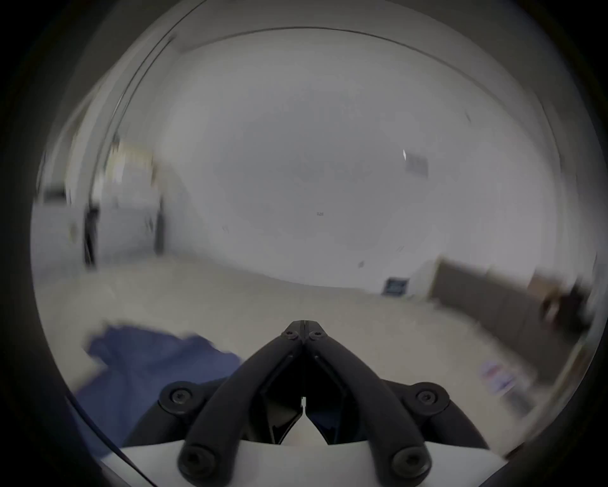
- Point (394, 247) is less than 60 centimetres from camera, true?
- no
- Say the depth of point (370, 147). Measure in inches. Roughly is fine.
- 43 inches from the camera.
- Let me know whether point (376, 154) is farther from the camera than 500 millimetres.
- yes
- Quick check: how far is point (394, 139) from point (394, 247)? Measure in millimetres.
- Around 809 millimetres.
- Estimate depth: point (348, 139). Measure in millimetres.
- Its depth is about 1106 millimetres.
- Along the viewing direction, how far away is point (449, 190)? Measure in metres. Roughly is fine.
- Estimated at 1.09 metres.
